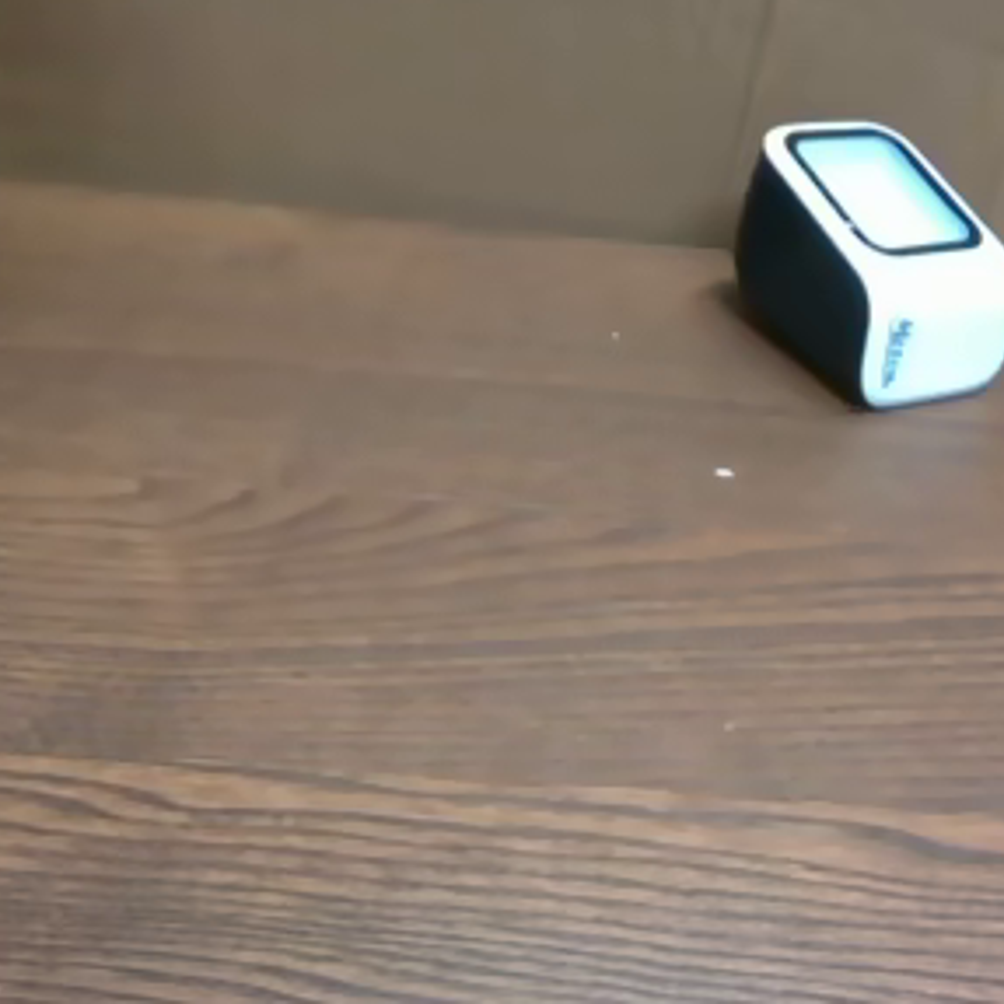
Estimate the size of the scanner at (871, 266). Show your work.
Actual span: about 14.3 cm
Edge pixels: (754, 168), (998, 372)
Span in the image = sqrt((998 - 754)^2 + (372 - 168)^2) = 318 px
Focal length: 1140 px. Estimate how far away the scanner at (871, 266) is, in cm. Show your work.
Depth = focal length * actual span / span in the image = 1140 * 14.3 / 318 = 51.3 cm
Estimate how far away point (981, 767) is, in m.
0.32
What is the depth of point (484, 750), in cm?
30.9
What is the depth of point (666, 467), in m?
0.44
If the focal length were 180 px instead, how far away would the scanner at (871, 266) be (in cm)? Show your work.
Depth = focal length * actual span / span in the image = 180 * 14.3 / 318 = 8.1 cm
